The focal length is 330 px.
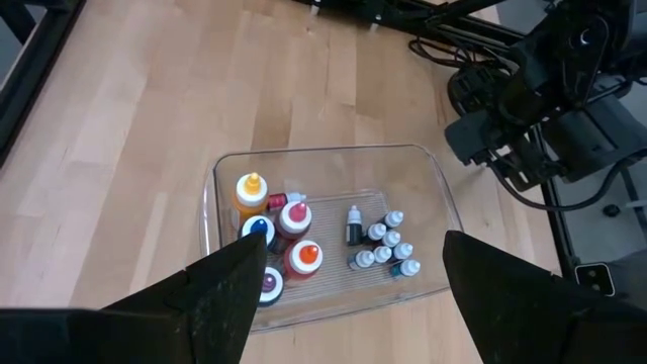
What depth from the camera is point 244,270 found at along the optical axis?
0.269 ft

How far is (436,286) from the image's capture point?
42.0cm

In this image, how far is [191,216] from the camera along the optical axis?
0.369m

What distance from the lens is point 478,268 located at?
0.273ft

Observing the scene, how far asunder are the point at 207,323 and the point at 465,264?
0.218 ft

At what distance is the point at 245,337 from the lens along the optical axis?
87mm

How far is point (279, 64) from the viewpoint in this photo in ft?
1.612

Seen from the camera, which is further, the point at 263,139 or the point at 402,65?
the point at 402,65

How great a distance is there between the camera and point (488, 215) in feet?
1.607

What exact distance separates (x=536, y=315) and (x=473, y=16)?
78.2 cm

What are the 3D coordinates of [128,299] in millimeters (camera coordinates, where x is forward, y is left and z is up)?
(61, 37, -22)

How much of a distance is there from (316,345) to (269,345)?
0.051m

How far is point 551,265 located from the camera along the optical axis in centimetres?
48.7

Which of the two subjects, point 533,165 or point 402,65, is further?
point 402,65

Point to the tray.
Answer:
[435, 182]

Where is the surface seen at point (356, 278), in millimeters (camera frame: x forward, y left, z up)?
(395, -36, -112)

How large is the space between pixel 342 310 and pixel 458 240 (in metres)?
0.310

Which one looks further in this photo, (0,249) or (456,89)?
(456,89)
